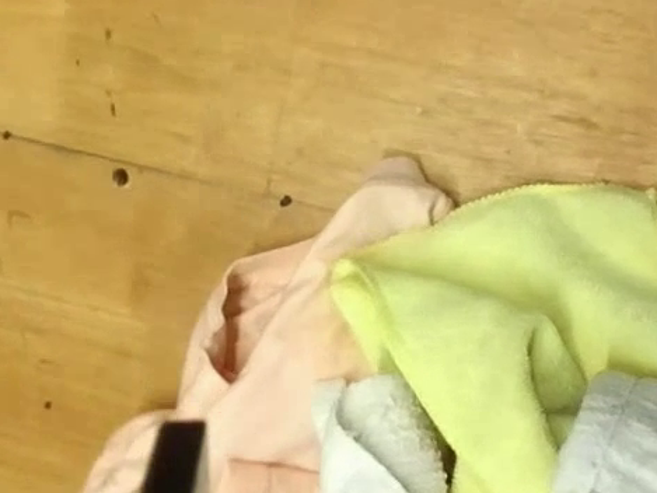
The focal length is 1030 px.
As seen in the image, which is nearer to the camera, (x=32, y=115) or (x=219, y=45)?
(x=219, y=45)

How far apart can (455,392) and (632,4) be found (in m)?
0.180

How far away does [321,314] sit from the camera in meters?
0.447

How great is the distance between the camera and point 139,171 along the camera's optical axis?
0.519m

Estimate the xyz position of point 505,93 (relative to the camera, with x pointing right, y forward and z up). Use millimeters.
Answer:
(76, 455, 66)

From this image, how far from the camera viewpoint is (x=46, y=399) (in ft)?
1.814

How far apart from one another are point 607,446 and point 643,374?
46 millimetres

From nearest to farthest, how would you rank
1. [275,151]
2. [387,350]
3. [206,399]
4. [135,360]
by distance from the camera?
1. [387,350]
2. [206,399]
3. [275,151]
4. [135,360]

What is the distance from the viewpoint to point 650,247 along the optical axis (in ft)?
1.352

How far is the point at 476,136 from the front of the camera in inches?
18.17

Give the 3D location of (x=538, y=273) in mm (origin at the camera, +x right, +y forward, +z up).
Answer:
(84, 415, -11)

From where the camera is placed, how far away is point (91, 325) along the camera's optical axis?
0.538 meters

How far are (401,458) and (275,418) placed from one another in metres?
0.084

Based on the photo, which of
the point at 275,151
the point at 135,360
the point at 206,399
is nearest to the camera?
the point at 206,399

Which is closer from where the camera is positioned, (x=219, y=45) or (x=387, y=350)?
(x=387, y=350)

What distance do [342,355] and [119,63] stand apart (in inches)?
7.46

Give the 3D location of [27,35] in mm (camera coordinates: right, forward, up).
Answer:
(-155, 530, 108)

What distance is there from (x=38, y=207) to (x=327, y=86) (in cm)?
17.2

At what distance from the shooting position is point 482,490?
378mm

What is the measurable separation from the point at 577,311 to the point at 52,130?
0.936 ft

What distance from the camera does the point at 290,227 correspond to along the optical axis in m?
0.495

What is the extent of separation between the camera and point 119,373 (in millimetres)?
537

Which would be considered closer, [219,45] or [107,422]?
[219,45]
